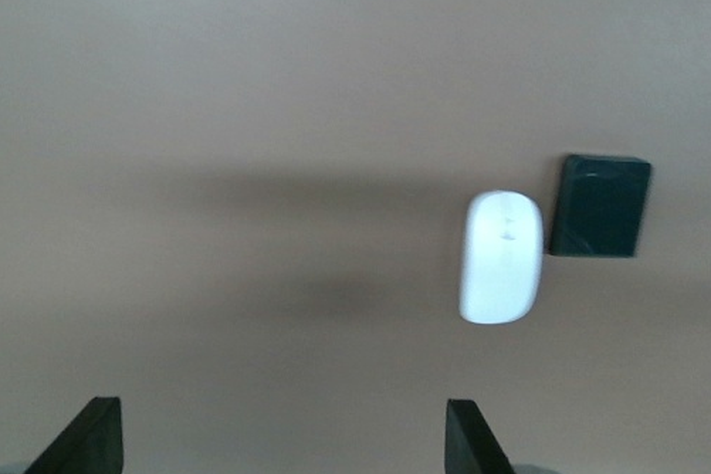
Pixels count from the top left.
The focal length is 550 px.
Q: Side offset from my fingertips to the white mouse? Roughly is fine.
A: 0.15 metres to the right
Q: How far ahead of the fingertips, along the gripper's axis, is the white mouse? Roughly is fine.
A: Roughly 0.26 metres
